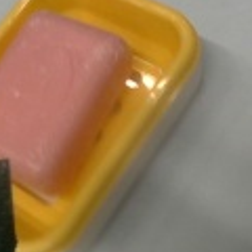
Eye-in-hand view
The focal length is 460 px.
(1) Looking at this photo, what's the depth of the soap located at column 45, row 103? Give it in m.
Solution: That's 0.197 m.
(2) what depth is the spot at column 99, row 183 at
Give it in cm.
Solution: It's 18.4 cm away.
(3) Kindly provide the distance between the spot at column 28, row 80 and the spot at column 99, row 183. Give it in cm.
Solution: 5.7 cm or so.
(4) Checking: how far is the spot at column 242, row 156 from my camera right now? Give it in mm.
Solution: Approximately 214 mm.
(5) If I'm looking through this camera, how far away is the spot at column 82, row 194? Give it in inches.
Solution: The spot at column 82, row 194 sits about 7.2 in away.
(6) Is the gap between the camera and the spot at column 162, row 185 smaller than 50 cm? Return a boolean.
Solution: True
